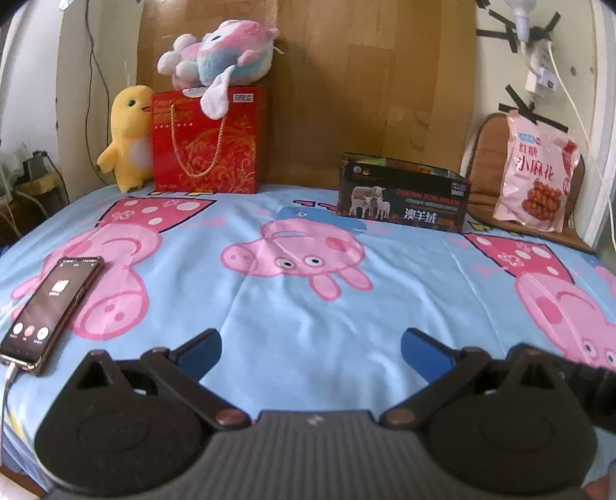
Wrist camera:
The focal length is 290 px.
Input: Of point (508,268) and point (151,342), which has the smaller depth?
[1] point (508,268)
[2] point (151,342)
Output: [2] point (151,342)
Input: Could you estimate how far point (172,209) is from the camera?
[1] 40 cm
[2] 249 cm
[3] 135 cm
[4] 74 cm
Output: [1] 40 cm
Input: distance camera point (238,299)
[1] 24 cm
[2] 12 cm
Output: [1] 24 cm
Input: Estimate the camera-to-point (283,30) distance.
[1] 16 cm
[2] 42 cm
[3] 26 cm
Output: [2] 42 cm
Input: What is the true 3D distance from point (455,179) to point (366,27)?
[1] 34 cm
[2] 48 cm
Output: [1] 34 cm
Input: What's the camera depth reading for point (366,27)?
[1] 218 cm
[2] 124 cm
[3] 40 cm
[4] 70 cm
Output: [3] 40 cm
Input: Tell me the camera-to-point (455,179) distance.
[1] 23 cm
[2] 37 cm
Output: [2] 37 cm
